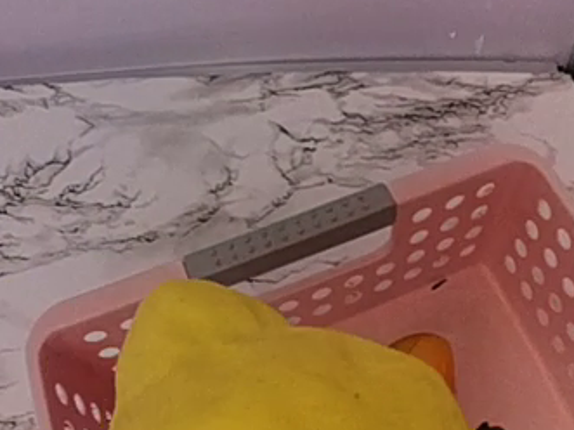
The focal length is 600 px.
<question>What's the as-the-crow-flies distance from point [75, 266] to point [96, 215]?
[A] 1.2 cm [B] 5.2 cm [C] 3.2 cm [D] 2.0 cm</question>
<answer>C</answer>
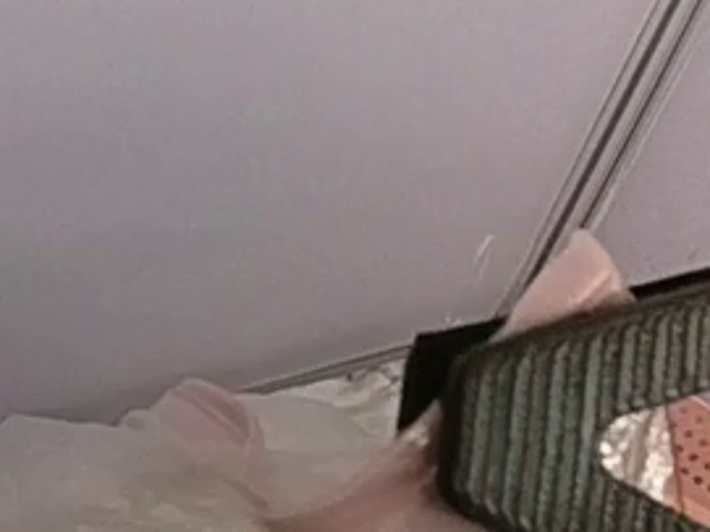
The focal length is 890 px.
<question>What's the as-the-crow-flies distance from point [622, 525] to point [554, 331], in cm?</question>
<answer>2.0 cm</answer>
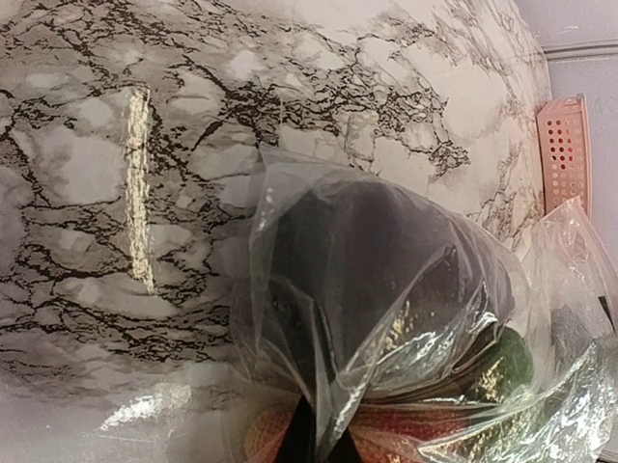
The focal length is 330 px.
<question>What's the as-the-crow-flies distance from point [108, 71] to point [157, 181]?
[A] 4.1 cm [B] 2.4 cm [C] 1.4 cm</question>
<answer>A</answer>
